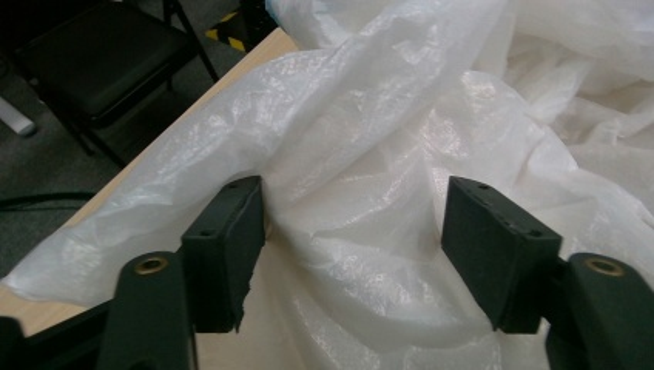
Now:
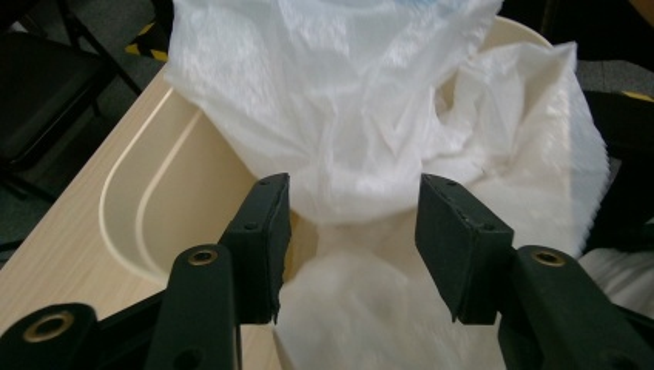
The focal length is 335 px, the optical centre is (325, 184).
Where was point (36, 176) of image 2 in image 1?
[106, 135]
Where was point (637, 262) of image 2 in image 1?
out of view
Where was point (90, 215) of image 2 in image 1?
hidden
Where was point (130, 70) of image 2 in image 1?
[208, 52]
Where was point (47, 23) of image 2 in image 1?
[142, 0]
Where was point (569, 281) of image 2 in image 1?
on the gripper
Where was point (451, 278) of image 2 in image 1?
on the gripper
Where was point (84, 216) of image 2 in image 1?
hidden
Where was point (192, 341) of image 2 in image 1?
on the gripper
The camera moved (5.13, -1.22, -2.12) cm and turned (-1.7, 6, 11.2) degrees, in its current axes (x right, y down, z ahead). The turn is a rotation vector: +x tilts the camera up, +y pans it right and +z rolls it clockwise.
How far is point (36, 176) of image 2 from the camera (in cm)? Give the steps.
Same point in image 1: (106, 135)
Lens distortion: small
With the camera's turn undone = (106, 135) rotated by (1.7, -6, -11.2) degrees = (44, 171)
Parallax in x = 44 - 36 = 8 px, too small to triangulate
Estimated depth: about 127.5 cm
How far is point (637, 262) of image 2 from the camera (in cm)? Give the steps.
Same point in image 1: out of view, so can't triangulate
Estimated depth: about 40.1 cm
